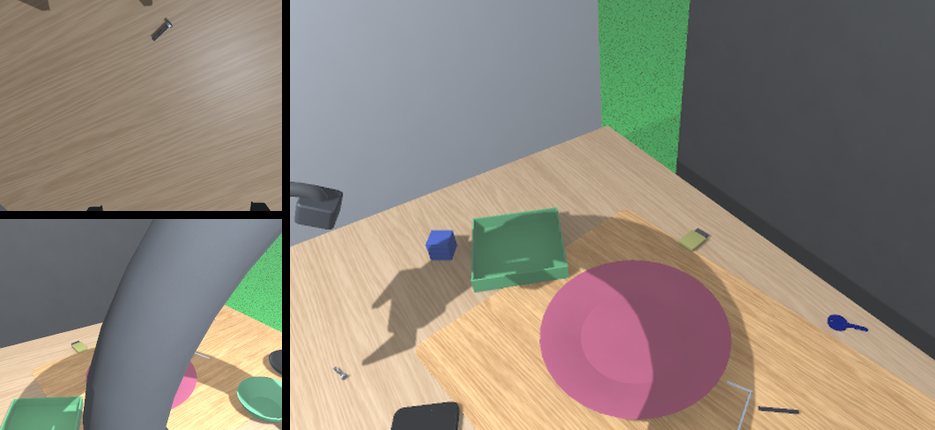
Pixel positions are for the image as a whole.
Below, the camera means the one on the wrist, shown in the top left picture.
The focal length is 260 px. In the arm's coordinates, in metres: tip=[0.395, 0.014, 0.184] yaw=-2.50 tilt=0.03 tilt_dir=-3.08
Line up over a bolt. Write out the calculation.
Bolt: at (163, 30)
Where the gripper would land: (168, 75)
Error right in the picture ≈ -0.005 m
Error up in the picture ≈ 0.049 m
Picture right, in the arm's axes = (cos(yaw), sin(yaw)) = (cos(-2.50), sin(-2.50)) = (-0.801, -0.598)
Picture up, in the arm's axes = (-sin(yaw), cos(yaw)) = (0.598, -0.801)
Move = error right * picture right + error up * picture up = -0.005 * (-0.801, -0.598) + 0.049 * (0.598, -0.801) = (0.033, -0.036) m
Target = tip + move = (0.395, 0.014) + (0.033, -0.036) = (0.428, -0.022) m
Length of the move = sqrt(0.033^2 + (-0.036)^2) = 0.049 m
Lined up to begin with (within 0.02 m)? 0.049 >= 0.02, so no
